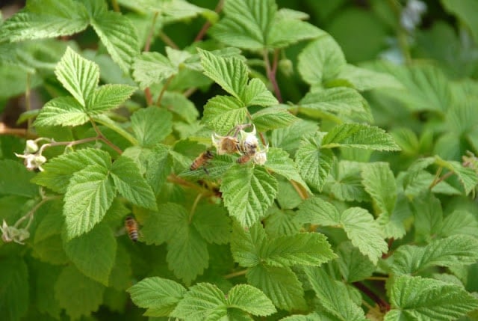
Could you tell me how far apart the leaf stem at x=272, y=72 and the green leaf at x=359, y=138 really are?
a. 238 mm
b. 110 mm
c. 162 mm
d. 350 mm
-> b. 110 mm
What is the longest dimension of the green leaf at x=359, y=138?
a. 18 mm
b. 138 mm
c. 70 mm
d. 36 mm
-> d. 36 mm
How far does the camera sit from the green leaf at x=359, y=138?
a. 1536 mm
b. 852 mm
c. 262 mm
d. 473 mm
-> d. 473 mm
